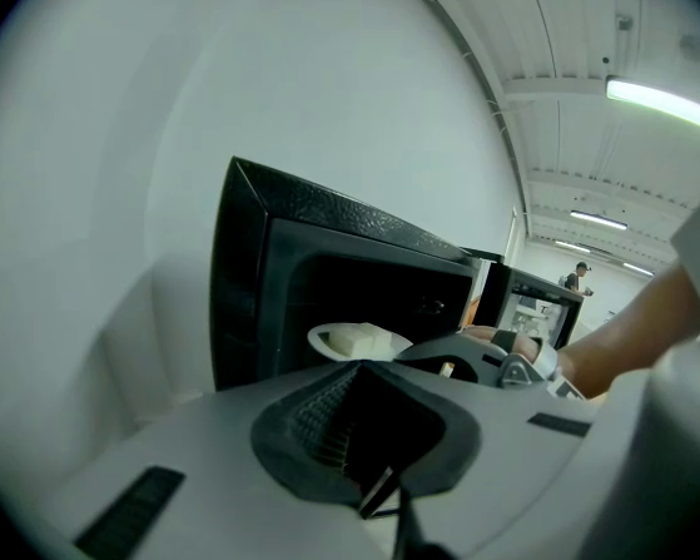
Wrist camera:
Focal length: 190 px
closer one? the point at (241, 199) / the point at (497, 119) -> point at (241, 199)
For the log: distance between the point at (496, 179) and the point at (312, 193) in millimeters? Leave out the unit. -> 2466
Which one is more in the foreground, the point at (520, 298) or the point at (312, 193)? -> point at (312, 193)
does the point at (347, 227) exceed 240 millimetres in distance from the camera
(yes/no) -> no
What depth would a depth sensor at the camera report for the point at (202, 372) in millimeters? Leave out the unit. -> 455
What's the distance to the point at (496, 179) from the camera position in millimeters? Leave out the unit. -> 1589
